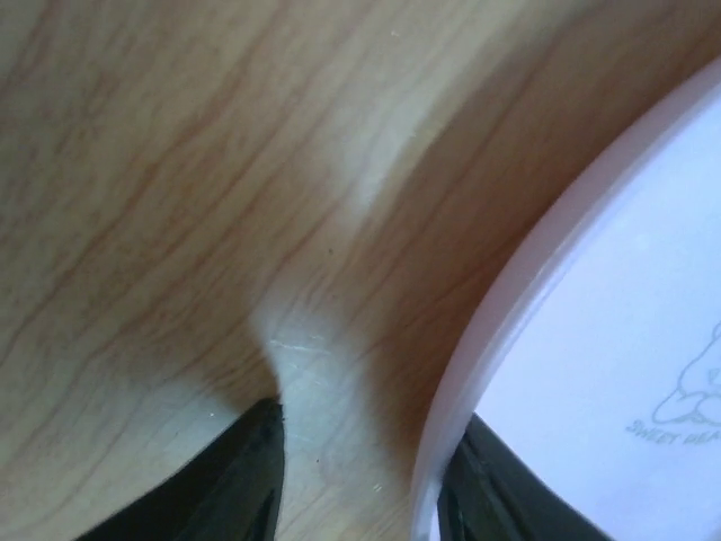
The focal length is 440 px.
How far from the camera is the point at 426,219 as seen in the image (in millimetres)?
85

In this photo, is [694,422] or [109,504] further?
[694,422]

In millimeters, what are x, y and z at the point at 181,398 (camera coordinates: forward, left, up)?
(88, 36, -26)

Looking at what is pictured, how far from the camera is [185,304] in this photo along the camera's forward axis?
0.080 metres

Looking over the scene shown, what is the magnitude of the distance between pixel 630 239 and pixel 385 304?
55 millimetres

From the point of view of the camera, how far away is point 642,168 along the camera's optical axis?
0.236 ft

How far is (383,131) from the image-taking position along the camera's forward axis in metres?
0.076

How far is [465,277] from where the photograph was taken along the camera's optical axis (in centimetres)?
9.3

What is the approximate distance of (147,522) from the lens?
5.3 cm

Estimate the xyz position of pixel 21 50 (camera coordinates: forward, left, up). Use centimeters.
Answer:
(5.9, 4.5, 2.9)

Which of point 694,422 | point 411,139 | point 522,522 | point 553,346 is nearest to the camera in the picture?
point 522,522

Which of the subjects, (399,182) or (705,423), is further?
(705,423)

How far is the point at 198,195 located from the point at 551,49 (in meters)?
0.066

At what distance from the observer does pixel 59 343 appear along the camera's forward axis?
0.077 meters

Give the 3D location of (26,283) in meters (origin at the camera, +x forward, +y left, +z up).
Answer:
(0.072, 0.055, -0.002)

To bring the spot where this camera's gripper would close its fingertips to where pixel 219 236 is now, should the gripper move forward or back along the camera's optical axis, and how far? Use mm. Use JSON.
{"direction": "back", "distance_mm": 19}

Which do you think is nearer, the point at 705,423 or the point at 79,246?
the point at 79,246

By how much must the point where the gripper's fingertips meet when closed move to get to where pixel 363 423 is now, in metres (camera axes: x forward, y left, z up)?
(0.008, 0.001, -0.004)

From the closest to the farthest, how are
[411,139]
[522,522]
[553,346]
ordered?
[522,522], [411,139], [553,346]

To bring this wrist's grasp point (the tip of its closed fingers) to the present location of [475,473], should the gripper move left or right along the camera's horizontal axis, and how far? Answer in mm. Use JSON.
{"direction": "right", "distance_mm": 17}

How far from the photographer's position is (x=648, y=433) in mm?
133

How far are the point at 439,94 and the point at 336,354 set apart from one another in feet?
0.179

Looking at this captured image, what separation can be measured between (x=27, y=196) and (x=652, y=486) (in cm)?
19.3

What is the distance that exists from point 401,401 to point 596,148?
0.069 metres

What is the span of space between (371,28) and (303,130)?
1.9 centimetres

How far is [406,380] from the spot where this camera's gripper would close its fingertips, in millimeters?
13

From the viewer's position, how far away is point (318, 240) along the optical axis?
8.1 cm
